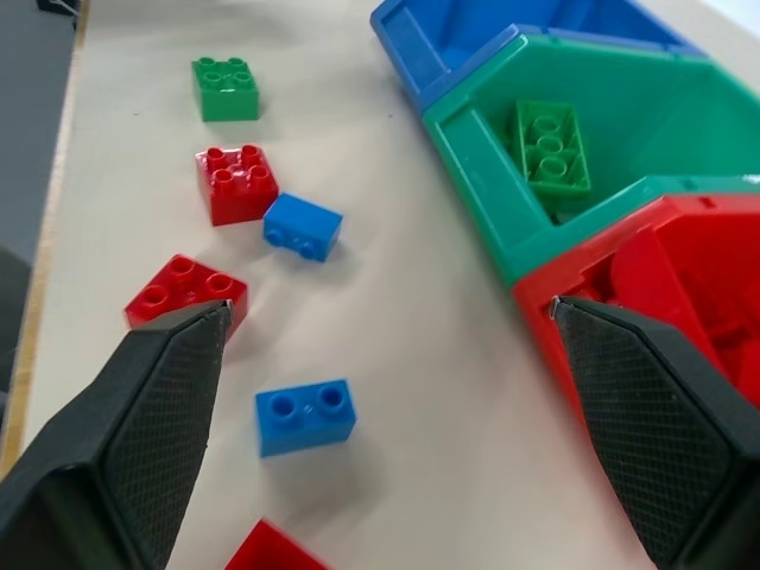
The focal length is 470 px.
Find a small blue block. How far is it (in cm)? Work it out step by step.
Position in the image: (302, 416)
Edge pixels: (257, 425), (352, 409)
Size in the image = √((352 − 257)² + (425 − 409)²) = 96 px
Physical size ≈ 3.3 cm
Distance from the camera = focal length × physical size / size in the image = 470 × 3.3 / 96 = 16.2 cm
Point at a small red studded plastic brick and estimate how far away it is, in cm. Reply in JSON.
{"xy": [239, 187], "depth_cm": 22.2}
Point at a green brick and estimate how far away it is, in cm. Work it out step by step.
Position in the image: (226, 86)
Edge pixels: (195, 90), (255, 87)
Size in the image = √((255 − 195)² + (90 − 87)²) = 60 px
Physical size ≈ 3.3 cm
Distance from the camera = focal length × physical size / size in the image = 470 × 3.3 / 60 = 25.9 cm
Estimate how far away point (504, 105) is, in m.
0.26
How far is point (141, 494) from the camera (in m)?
0.06
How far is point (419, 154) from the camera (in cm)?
30.0
